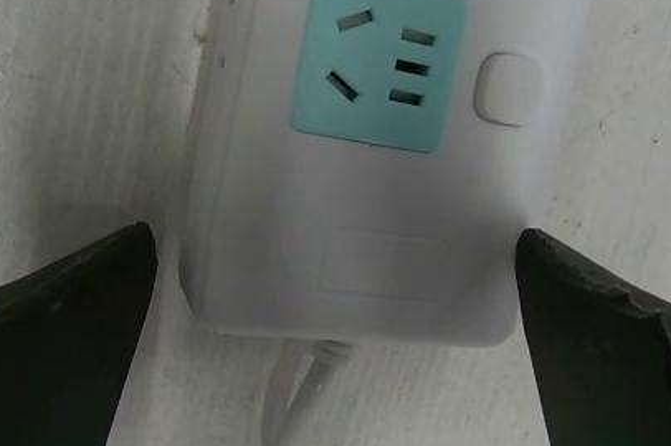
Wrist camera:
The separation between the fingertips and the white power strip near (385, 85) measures 0.04 metres.
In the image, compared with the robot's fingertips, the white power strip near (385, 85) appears higher.
